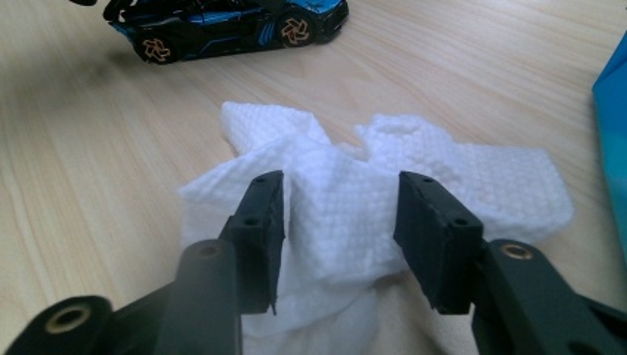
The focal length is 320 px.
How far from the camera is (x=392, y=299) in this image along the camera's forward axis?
106mm

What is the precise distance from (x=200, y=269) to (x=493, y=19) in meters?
0.214

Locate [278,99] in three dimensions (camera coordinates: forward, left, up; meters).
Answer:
(0.174, 0.019, 0.042)

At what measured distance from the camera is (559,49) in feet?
0.546

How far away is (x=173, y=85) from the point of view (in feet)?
0.649

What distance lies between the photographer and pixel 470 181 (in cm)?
10.5

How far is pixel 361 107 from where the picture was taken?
0.530 ft

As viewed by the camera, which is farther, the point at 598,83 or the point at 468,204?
the point at 598,83

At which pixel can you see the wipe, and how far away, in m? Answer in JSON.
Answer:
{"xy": [340, 200], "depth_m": 0.087}

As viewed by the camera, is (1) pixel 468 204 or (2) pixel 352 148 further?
(2) pixel 352 148

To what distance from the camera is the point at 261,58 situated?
0.201 m

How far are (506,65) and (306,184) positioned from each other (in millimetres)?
140

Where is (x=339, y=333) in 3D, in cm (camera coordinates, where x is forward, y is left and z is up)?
(8.8, -0.7, -4.3)

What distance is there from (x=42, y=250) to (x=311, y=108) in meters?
0.137

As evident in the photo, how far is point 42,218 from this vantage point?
0.488ft

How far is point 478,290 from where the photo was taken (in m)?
0.067

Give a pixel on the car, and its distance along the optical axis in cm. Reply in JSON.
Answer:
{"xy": [222, 25], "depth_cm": 19.3}

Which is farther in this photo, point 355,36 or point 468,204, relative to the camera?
point 355,36

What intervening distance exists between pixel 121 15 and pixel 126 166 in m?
0.104
